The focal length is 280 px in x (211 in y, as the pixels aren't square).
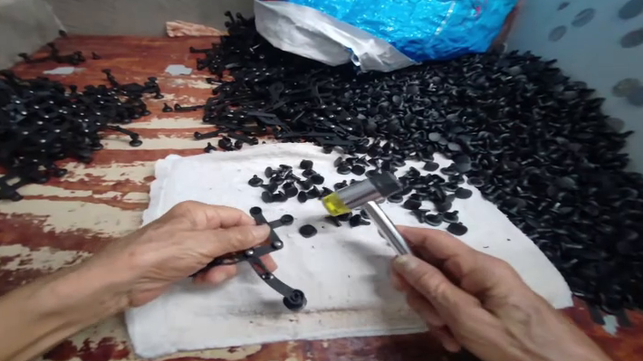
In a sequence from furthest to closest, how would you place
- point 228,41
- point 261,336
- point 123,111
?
point 228,41 > point 123,111 > point 261,336

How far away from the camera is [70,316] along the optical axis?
5.02 inches

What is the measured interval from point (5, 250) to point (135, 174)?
0.15 m

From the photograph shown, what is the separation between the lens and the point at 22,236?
23.9cm

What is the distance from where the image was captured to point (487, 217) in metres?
0.31

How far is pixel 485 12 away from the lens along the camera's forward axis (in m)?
0.44

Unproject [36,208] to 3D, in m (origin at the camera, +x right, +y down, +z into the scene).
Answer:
(-0.310, 0.041, 0.261)

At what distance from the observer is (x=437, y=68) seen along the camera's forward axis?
0.48 metres

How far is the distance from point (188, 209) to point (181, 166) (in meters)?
0.15

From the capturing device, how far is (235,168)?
0.31m

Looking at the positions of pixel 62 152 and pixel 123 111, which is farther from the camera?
pixel 123 111

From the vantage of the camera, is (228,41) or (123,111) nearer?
(123,111)

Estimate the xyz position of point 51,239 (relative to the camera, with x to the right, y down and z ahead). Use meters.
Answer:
(-0.267, 0.078, 0.242)

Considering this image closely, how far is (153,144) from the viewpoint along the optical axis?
352 millimetres

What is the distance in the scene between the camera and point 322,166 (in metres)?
0.33

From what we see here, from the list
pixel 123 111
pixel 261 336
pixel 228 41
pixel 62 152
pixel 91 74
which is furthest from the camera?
pixel 228 41

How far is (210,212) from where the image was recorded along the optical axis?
0.20 m

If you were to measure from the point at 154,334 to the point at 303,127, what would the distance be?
323mm

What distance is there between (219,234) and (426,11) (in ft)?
1.54

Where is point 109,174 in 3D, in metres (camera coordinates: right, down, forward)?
(-0.259, -0.010, 0.306)

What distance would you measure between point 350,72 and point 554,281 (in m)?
0.41

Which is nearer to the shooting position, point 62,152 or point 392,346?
point 392,346

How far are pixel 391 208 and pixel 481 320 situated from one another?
15.3cm
